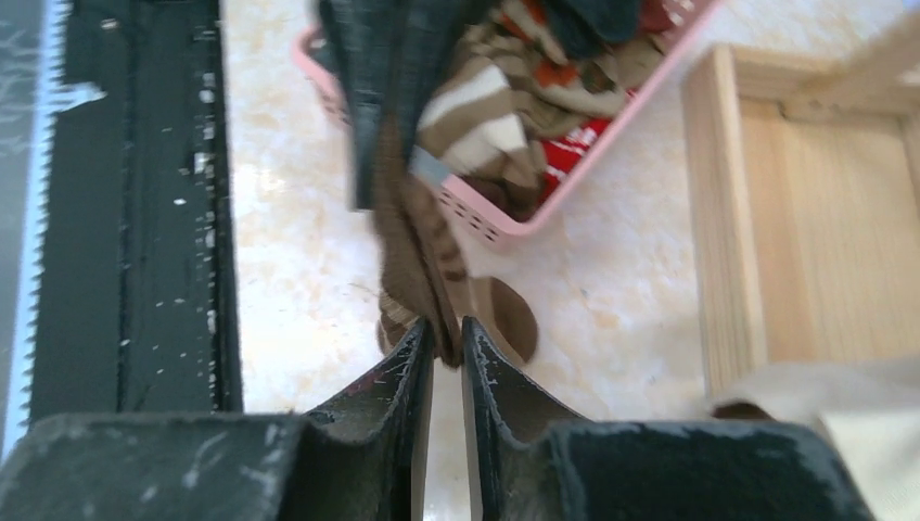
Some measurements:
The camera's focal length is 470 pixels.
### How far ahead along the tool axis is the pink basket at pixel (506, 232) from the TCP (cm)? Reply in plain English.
In the gripper's forward direction, the gap from the tips to the pink basket at pixel (506, 232) measures 12.5 cm.

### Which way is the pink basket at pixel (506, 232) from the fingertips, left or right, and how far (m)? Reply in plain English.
Measured sideways from the fingers, the position of the pink basket at pixel (506, 232) is 0.033 m to the right.

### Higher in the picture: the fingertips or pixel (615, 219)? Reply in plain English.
Pixel (615, 219) is higher in the picture.

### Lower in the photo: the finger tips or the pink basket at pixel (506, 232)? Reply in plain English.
The finger tips are lower in the photo.

